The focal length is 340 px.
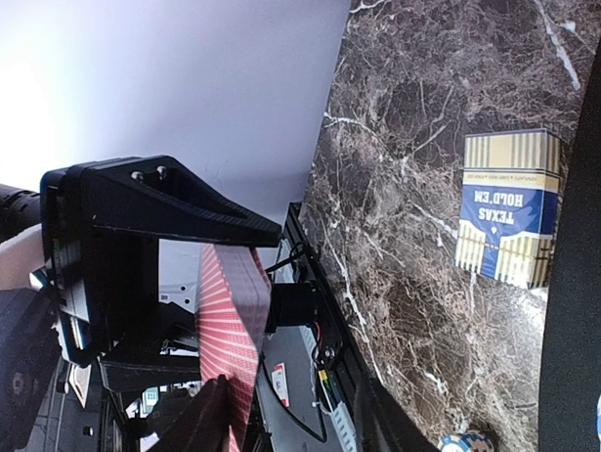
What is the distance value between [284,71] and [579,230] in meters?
0.457

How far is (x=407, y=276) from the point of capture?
0.293 m

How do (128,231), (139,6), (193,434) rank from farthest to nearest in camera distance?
(139,6) → (128,231) → (193,434)

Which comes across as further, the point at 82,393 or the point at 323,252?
the point at 82,393

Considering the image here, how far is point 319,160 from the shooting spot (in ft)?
1.654

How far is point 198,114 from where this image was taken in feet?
1.603

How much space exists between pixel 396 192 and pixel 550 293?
18.5cm

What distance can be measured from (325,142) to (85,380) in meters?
5.233

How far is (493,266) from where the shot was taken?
18.1 cm

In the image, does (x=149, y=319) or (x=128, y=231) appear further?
(x=149, y=319)

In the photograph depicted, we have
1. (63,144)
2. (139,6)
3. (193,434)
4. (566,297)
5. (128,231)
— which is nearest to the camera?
(193,434)

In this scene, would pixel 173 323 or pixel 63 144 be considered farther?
pixel 63 144

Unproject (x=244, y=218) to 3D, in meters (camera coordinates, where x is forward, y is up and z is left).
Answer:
(0.142, 0.003, 0.024)

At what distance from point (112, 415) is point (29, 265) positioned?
5.640m

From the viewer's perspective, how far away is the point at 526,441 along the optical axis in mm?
150

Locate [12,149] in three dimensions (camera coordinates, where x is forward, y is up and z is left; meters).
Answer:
(0.415, 0.131, 0.494)

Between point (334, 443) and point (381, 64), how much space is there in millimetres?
481

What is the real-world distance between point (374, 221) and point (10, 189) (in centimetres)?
32.7

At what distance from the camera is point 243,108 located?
1.645 feet

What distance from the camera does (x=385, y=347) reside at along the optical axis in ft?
1.041

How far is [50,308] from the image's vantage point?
0.095 metres

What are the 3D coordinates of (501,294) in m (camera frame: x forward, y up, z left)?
(0.192, -0.046, -0.134)

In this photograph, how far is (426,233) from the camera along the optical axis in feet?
0.895
